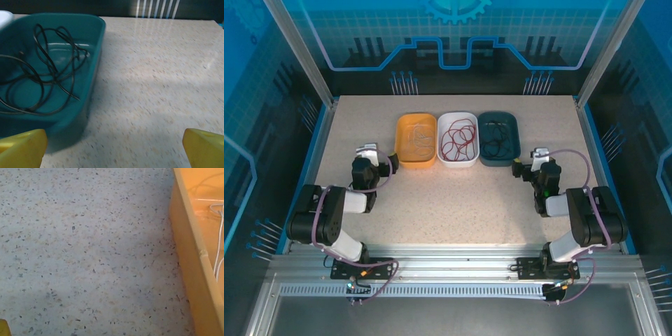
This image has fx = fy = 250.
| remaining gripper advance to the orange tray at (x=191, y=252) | 8 centimetres. |
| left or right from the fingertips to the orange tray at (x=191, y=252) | Right. |
